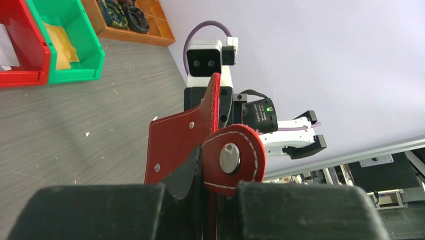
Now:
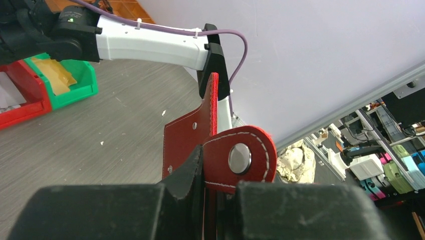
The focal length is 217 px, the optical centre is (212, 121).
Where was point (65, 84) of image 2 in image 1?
[67, 60]
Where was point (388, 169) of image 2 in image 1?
hidden
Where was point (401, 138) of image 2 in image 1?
hidden
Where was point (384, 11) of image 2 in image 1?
[373, 91]
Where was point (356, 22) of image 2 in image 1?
[349, 93]
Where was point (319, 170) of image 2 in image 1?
hidden
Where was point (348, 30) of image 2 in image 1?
[341, 97]
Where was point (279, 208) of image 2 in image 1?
on the gripper
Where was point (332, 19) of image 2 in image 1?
[331, 83]
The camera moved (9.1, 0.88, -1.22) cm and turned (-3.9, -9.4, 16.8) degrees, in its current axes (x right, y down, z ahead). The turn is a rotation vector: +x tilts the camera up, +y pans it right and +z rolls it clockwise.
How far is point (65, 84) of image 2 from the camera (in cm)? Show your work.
Same point in image 1: (67, 60)
Lens distortion: small
With the camera's turn undone = (67, 60) rotated by (3.9, 9.4, -16.8) degrees = (100, 87)
Shift in x = 100 - 65 = 35 px
Pixels from centre = 100 - 212 = -112 px
Depth = (focal length * move right - pixels from centre * move ahead) / shift = (217 * 9.1 - (-112) * (-1.22)) / 35 = (1974.7 - 136.64) / 35 = 1838.06 / 35 = 52.5 cm
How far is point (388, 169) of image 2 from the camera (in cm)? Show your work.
Same point in image 1: hidden, so can't triangulate
Depth ~ 410.1 cm
